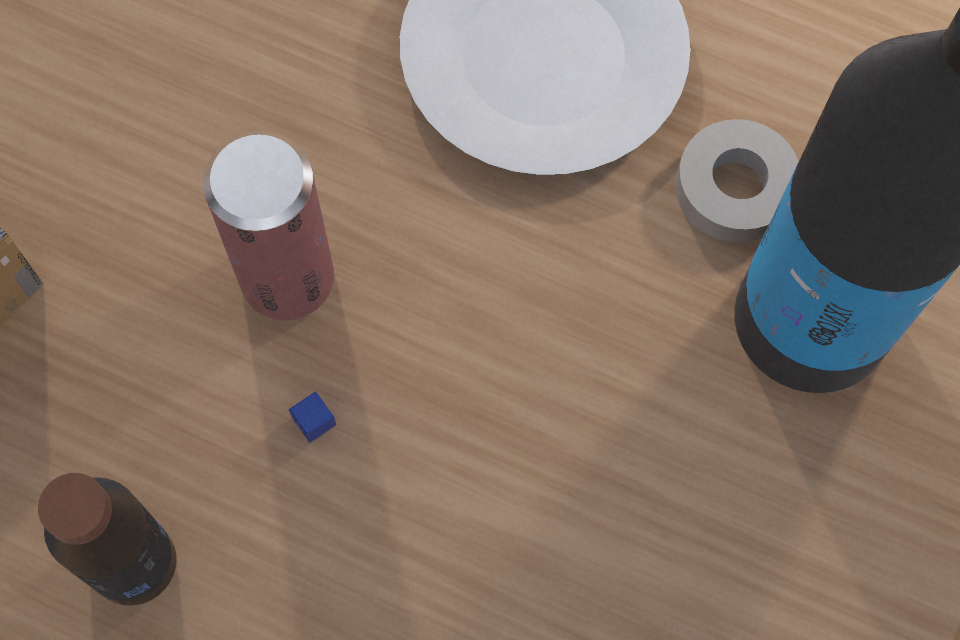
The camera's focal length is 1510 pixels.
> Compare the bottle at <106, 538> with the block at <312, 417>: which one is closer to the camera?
The bottle
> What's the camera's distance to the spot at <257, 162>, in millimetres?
727 millimeters
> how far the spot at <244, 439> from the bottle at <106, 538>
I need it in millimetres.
142 millimeters
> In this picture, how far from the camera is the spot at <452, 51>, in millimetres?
894 millimeters
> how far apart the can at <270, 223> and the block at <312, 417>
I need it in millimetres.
131 millimeters
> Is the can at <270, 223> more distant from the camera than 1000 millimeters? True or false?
False
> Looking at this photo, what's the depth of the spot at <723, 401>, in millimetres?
828 millimeters
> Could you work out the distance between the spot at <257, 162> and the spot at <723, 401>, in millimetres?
288 millimeters
